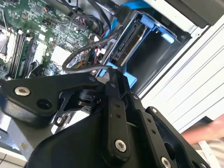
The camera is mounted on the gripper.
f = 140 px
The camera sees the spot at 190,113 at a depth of 419 mm.
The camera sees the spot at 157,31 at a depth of 194 mm.
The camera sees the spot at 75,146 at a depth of 64 mm.
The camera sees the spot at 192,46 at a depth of 158 mm.
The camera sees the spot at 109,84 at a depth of 125 mm.
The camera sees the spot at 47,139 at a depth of 62 mm.
